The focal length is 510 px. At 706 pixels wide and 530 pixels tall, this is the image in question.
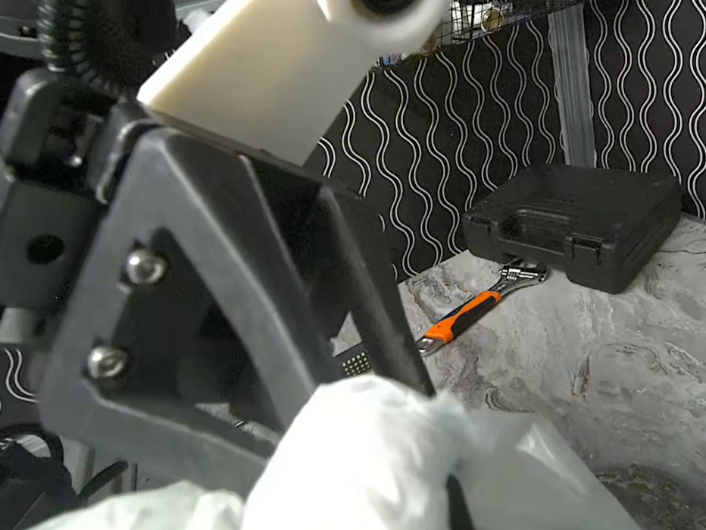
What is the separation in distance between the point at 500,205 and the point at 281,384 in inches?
25.49

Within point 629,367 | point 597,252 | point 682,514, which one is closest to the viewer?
point 682,514

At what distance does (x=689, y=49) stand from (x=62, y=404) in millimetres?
721

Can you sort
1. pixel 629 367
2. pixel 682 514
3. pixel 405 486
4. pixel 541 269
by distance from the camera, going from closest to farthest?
pixel 405 486 < pixel 682 514 < pixel 629 367 < pixel 541 269

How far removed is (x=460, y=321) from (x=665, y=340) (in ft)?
0.734

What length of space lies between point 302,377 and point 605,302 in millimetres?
543

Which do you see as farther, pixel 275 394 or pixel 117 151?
pixel 117 151

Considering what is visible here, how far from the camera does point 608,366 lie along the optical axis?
0.471 meters

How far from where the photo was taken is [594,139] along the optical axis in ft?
2.578

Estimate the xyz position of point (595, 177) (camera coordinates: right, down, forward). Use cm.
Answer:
(34.7, -11.7, 67.0)

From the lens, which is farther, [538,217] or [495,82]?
[495,82]

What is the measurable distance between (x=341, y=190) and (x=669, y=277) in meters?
0.556

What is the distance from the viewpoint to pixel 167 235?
0.110 meters

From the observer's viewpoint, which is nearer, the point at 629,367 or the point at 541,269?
the point at 629,367

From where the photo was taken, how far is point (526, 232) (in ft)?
2.109

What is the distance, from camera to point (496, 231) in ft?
2.171

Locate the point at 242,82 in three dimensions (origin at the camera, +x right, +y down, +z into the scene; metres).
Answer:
(-0.027, -0.043, 0.131)

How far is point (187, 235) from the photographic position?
0.343 ft

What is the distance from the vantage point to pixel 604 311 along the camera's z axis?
537 millimetres

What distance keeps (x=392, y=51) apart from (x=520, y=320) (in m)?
0.489

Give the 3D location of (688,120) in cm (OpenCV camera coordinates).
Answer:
(45.1, -18.1, 60.5)

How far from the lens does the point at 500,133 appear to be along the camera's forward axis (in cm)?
78.1

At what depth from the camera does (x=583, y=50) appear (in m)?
0.739
